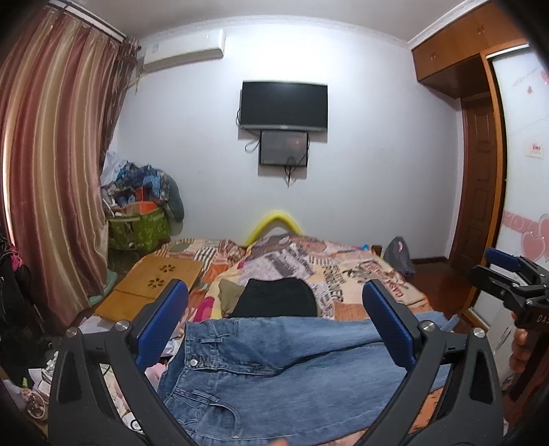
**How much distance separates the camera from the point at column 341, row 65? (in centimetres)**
approx. 147.6 cm

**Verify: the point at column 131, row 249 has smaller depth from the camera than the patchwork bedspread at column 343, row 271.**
no

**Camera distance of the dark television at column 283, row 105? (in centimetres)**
approx. 154.1 cm

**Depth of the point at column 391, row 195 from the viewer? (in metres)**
approx. 1.777 m

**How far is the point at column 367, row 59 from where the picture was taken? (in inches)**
approx. 56.7 in

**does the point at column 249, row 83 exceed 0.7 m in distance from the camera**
yes

